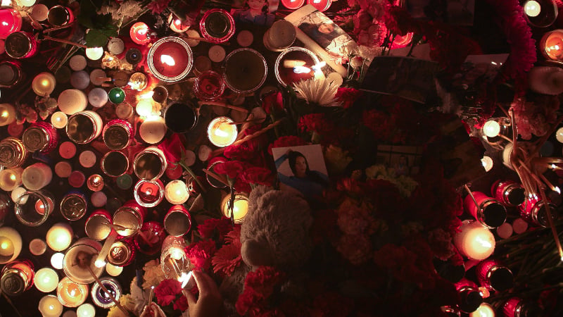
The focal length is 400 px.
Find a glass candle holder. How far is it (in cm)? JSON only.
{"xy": [170, 59], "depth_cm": 91.7}
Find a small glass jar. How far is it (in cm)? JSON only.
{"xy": [34, 207], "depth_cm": 96.1}
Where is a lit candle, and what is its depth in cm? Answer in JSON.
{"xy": [474, 240], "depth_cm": 87.6}
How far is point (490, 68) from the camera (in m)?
0.747
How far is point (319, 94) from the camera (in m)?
0.767
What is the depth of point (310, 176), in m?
0.737
